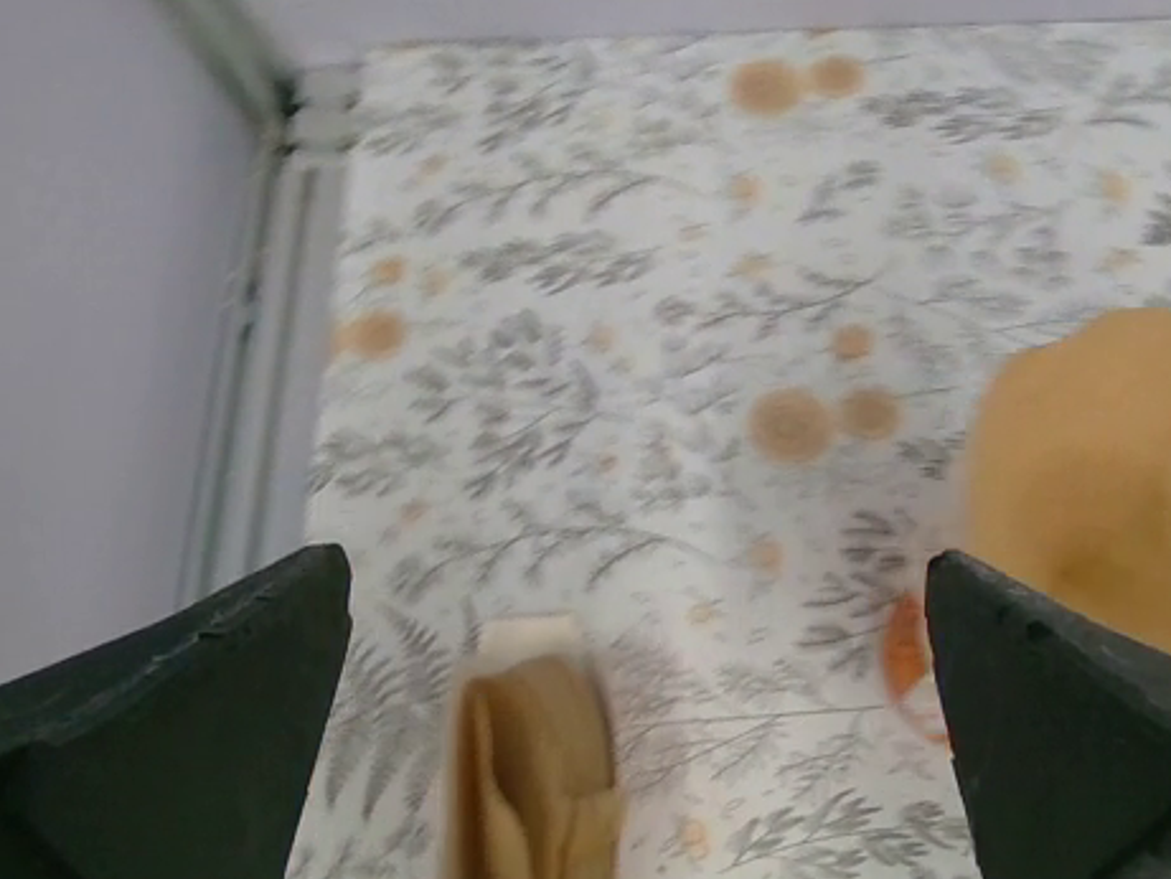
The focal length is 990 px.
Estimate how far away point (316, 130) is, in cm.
59.7
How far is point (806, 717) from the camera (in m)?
0.452
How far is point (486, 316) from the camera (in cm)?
53.0
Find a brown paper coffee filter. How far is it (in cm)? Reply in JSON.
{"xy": [534, 722], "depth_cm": 39.9}
